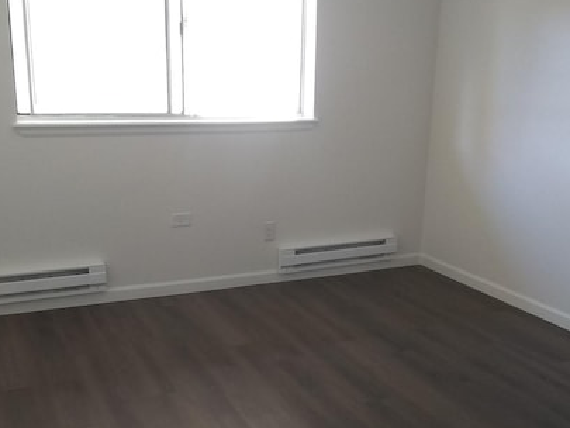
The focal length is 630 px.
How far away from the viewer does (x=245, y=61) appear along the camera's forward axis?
4006mm

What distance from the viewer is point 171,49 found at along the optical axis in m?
3.77

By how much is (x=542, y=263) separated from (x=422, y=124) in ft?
4.43

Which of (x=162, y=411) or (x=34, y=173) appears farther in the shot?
(x=34, y=173)

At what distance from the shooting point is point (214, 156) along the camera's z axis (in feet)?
12.8

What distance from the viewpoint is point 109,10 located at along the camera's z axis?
3596 millimetres

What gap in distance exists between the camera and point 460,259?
171 inches

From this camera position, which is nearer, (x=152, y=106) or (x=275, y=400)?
(x=275, y=400)

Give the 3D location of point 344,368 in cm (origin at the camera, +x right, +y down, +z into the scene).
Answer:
(29, 75, 304)

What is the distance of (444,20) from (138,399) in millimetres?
3170

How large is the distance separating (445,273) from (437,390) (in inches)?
68.7

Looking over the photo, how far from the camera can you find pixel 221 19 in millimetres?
3874

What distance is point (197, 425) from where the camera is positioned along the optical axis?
2.49 meters

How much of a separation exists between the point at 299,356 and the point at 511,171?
70.4 inches

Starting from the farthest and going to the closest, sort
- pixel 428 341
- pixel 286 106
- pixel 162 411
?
pixel 286 106 → pixel 428 341 → pixel 162 411

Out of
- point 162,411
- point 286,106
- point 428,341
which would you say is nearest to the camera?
point 162,411

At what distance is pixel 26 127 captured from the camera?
343 cm

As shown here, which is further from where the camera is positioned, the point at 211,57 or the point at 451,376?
the point at 211,57

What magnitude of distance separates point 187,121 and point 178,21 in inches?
22.8

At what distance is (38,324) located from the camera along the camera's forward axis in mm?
3447

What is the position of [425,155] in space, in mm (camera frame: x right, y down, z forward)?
(1012, -416, 4578)

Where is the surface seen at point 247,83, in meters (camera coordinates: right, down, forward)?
(-0.24, -0.82, 4.04)

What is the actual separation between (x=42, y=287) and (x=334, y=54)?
229 centimetres
